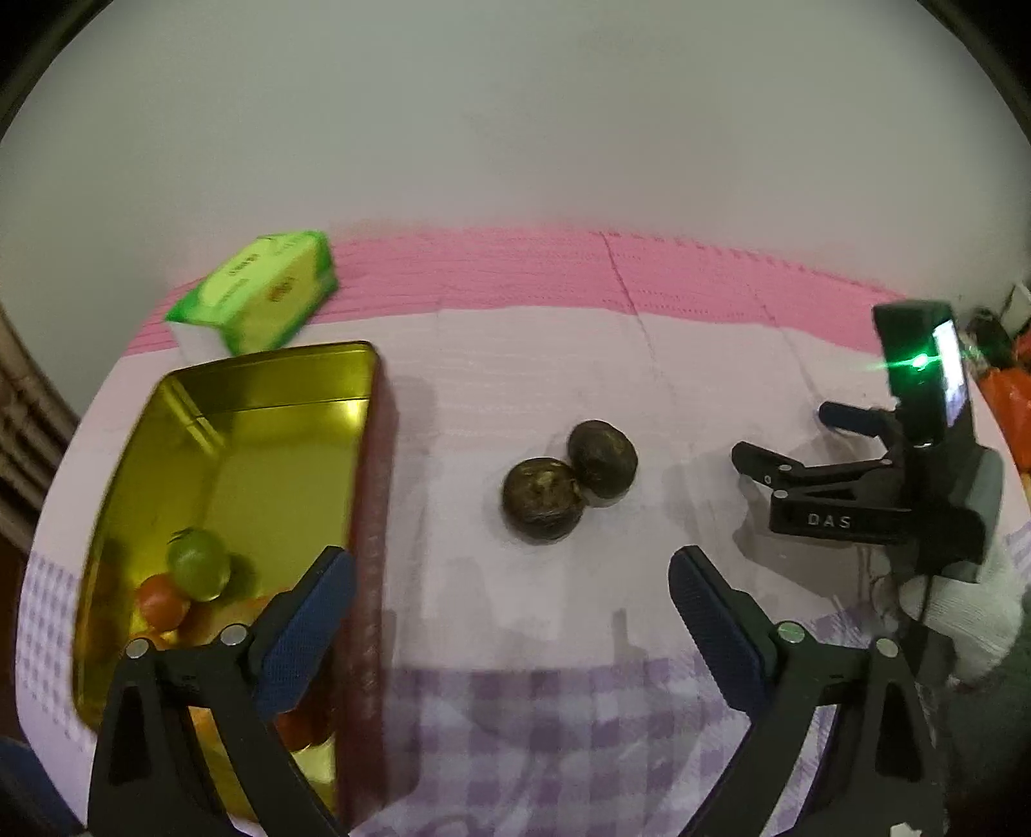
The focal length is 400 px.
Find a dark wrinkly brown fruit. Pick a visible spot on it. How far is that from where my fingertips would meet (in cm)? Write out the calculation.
Where the fingertips would meet: at (512, 542), depth ≈ 13.1 cm
Dark wrinkly brown fruit: at (542, 501), depth ≈ 17.5 cm
Ahead = object depth - fingertip depth = 17.5 - 13.1 = 4.4 cm
Right of the fingertips ≈ 1.3 cm
Down from the fingertips ≈ -0.7 cm
Total distance = sqrt(ahead^2 + right^2 + down^2) = sqrt(4.4^2 + 1.3^2 + (-0.7)^2) = 4.6 cm
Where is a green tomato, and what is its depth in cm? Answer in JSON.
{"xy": [198, 559], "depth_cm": 14.2}
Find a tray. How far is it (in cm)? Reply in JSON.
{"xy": [270, 451], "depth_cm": 21.4}
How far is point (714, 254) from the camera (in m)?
0.367
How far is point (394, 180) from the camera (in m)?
0.328
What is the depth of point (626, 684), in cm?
14.4
